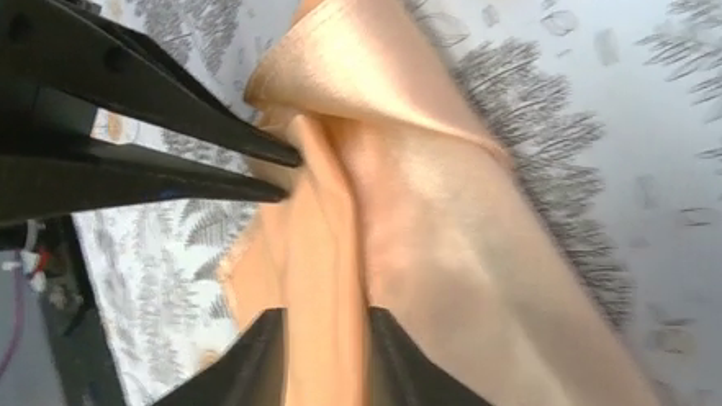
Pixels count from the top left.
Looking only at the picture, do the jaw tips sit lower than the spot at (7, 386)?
No.
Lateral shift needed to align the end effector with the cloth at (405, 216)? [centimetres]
Maybe 2.5 centimetres to the right.
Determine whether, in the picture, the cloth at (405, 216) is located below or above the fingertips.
In the picture, the cloth at (405, 216) is above the fingertips.
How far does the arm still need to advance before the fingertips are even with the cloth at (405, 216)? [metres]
It's 0.056 metres.
